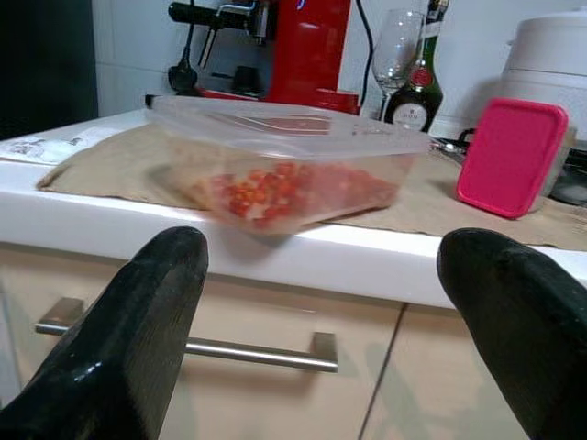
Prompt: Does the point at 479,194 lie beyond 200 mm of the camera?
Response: yes

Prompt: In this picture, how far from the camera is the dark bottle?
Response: 644 mm

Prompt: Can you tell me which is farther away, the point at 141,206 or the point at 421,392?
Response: the point at 421,392

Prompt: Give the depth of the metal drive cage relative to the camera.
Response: not found

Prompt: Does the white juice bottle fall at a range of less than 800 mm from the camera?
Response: not in this picture

